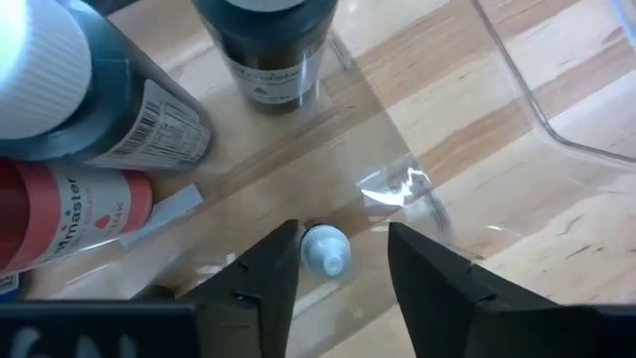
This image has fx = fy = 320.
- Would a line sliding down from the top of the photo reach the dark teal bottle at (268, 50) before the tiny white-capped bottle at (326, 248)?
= yes
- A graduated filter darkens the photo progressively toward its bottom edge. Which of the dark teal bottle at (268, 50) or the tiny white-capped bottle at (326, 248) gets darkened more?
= the tiny white-capped bottle
